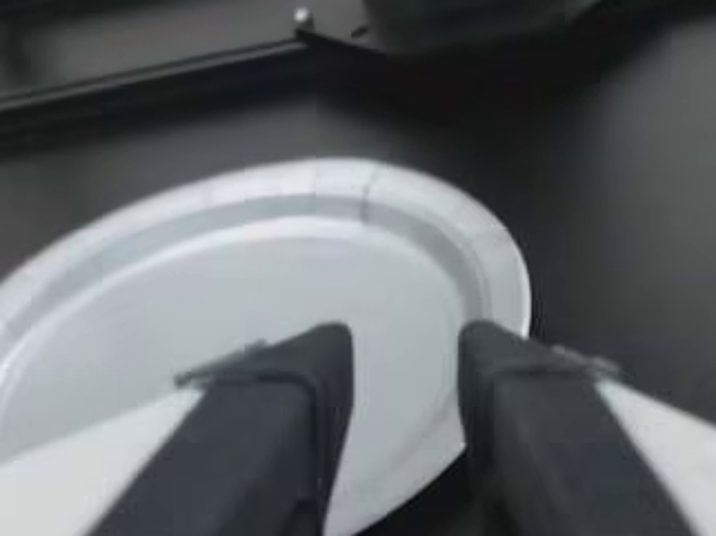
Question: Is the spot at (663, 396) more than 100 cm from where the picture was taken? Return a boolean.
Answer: false

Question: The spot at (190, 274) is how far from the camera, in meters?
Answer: About 0.692 m.

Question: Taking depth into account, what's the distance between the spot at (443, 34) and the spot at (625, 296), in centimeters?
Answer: Straight line: 24.7 cm.

